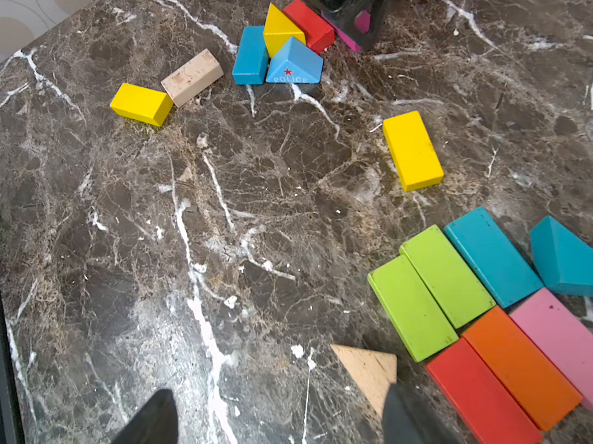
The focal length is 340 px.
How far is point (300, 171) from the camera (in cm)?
29.6
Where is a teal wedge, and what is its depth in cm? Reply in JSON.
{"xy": [574, 263], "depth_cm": 20.1}
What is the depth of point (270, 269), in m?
0.271
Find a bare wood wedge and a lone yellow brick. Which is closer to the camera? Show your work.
Bare wood wedge: pixel (367, 371), depth ≈ 20.5 cm
Lone yellow brick: pixel (411, 150), depth ≈ 26.6 cm
Depths: 20.5 < 26.6
Closer to the camera: bare wood wedge
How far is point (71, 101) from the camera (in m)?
0.394
